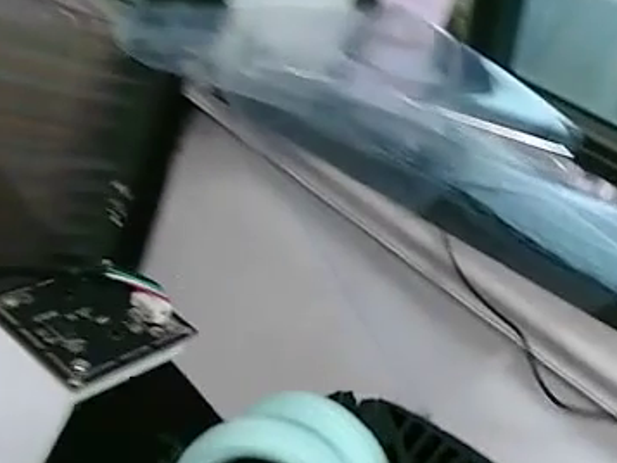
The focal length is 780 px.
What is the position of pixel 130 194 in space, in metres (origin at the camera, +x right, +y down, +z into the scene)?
(-0.165, -0.034, 0.761)

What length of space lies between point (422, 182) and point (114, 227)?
13.49 inches

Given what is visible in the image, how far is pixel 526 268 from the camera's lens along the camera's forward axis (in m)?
0.527

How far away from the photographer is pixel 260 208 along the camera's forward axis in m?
0.656

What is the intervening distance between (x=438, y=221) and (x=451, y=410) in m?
0.136

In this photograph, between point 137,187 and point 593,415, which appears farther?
point 137,187

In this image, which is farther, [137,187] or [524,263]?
[137,187]

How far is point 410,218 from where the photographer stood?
564 millimetres

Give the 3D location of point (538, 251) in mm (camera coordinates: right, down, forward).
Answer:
(156, 13, 521)

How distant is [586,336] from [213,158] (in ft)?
1.152

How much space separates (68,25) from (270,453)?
0.627 m

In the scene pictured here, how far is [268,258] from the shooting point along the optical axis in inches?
25.81

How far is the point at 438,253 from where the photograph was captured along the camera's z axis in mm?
544

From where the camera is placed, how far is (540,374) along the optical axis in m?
0.498

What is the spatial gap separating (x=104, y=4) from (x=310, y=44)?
0.566ft

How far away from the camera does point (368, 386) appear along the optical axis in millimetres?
597

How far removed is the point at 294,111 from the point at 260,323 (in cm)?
18.6

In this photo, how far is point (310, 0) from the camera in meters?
0.716

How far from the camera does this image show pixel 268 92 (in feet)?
1.954

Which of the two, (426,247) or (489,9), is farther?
(489,9)

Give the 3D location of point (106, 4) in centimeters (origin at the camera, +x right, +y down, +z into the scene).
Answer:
(-16.3, -18.4, 67.8)
